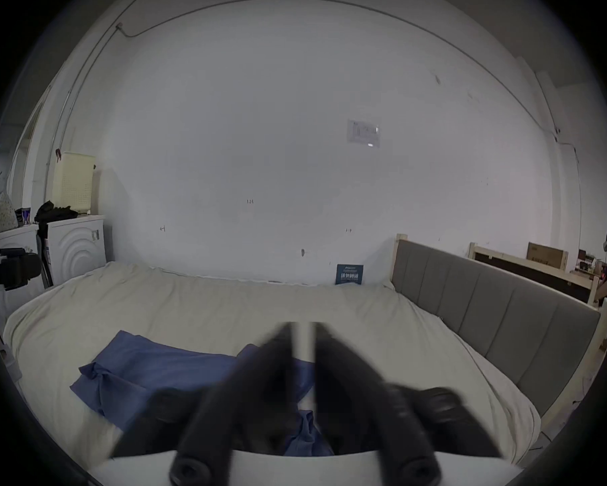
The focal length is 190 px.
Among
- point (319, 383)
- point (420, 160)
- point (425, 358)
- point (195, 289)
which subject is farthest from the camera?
point (420, 160)

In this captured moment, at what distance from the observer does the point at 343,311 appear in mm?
779

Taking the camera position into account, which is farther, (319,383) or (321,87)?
(321,87)

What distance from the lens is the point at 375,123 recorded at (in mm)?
1040

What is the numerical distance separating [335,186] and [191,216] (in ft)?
3.009

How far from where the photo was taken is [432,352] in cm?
45.4

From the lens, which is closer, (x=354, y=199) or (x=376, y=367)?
(x=376, y=367)

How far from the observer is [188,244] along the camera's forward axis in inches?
42.82

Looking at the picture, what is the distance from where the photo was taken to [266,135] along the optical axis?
39.94 inches

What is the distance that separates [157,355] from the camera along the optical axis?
1.203 ft

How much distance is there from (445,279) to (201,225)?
4.326 feet

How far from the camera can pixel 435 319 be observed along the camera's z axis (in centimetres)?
60.7

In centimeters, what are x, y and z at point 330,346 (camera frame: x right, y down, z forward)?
(1.3, 4.9, 8.1)

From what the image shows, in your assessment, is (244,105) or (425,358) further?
(244,105)

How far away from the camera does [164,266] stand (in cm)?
109.9

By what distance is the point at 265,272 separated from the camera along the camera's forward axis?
1.147 metres

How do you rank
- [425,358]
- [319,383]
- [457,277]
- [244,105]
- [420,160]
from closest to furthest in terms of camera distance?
[319,383], [425,358], [457,277], [244,105], [420,160]

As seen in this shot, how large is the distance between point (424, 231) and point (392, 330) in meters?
0.882

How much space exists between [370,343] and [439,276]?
42.2 cm

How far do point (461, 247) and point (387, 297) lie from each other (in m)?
0.948

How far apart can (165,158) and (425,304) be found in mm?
1727

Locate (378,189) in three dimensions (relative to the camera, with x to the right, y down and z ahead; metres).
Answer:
(0.476, -0.337, 1.113)

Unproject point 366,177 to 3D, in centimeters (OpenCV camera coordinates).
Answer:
(38.8, -40.6, 109.7)
